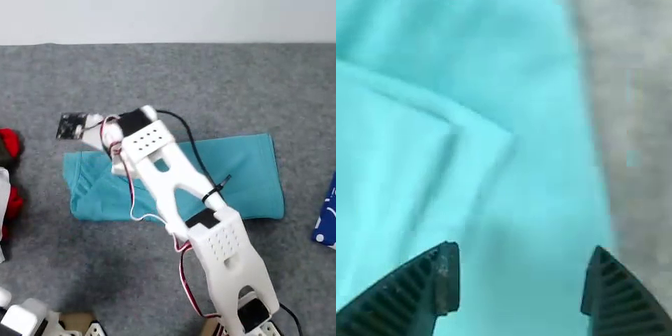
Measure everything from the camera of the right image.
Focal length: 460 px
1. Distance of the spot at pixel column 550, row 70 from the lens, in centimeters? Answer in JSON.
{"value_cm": 16.9}
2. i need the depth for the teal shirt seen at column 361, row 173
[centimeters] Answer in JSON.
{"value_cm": 16.2}
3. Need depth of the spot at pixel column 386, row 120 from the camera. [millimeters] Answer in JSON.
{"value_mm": 160}
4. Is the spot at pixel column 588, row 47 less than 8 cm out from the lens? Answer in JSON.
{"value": false}
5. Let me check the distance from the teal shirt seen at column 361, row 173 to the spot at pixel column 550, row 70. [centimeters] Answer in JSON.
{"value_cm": 7.8}
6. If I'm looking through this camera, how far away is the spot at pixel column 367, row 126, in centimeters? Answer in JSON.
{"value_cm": 15.9}
